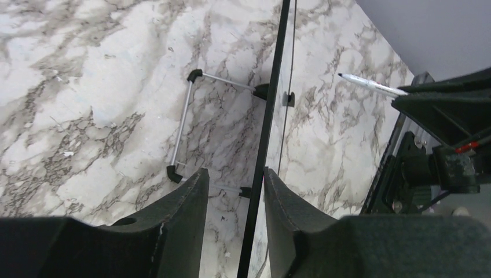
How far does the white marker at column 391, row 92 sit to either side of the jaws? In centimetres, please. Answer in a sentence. Measured sideways from the fingers, the position of the white marker at column 391, row 92 is 16.4 cm to the right.
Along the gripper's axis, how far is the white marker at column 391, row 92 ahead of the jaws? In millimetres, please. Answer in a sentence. The forward offset of the white marker at column 391, row 92 from the gripper's fingertips along the gripper's axis is 133 mm.
